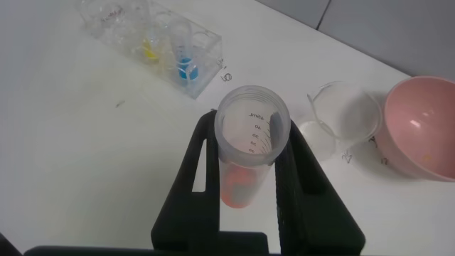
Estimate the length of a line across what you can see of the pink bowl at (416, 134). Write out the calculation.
Actual span ≈ 14.1 cm
Edges: (415, 77), (415, 176)
Span in the image = 176 − 77 = 99 px
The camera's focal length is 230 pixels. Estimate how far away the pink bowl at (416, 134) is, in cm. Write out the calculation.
Distance = focal length × actual span / span in the image = 230 × 14.1 / 99 = 32.8 cm
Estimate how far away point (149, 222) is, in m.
0.32
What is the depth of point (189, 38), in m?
0.30
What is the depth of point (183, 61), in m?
0.33
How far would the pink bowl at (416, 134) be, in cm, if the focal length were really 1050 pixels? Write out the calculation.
Distance = focal length × actual span / span in the image = 1050 × 14.1 / 99 = 149.5 cm
